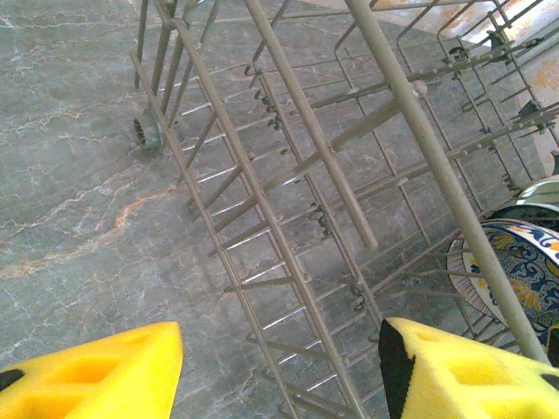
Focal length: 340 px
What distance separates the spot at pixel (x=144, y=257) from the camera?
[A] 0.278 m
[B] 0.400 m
A
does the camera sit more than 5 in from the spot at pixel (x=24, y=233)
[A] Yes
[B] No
A
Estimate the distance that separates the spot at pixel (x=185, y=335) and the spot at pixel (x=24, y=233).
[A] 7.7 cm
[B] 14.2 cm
B
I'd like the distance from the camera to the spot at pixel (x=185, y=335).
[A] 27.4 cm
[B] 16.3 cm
A
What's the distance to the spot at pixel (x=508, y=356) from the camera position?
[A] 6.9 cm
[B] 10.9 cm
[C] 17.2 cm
A
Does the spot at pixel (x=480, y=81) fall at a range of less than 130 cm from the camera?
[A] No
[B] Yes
B
